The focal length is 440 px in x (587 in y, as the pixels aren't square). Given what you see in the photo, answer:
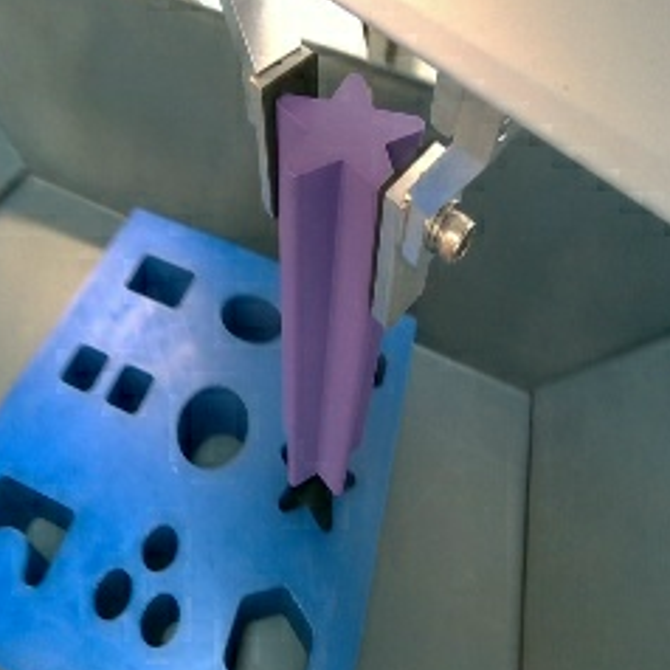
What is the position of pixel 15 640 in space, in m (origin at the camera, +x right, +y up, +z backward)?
(-0.150, -0.108, -0.201)

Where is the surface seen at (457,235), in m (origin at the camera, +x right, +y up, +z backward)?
(0.029, 0.018, -0.104)

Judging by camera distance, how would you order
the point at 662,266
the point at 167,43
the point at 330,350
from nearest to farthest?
the point at 330,350
the point at 662,266
the point at 167,43

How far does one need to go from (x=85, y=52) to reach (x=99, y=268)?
148 millimetres

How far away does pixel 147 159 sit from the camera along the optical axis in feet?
1.232

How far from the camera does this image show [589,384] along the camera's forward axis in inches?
12.95

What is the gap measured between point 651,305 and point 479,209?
126mm

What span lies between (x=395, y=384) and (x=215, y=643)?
15.6 centimetres

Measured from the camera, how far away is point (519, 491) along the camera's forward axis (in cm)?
32.4

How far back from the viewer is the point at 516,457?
337 millimetres

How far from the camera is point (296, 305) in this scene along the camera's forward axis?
0.480ft

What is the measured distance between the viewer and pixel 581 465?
0.993 feet

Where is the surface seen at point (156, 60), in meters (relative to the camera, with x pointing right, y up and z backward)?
(-0.140, 0.161, -0.334)

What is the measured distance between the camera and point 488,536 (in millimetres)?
306

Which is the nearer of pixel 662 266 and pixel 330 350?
pixel 330 350

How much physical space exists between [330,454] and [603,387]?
231 mm

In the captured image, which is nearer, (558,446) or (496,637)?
(496,637)

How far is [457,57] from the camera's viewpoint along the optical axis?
7.7 cm

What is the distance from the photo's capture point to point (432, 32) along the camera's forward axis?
0.255 feet

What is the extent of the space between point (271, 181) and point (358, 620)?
0.171 meters

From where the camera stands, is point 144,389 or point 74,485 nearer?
point 74,485

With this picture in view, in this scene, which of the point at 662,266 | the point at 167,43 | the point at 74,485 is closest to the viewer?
the point at 74,485

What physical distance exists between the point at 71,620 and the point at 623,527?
1.000 ft
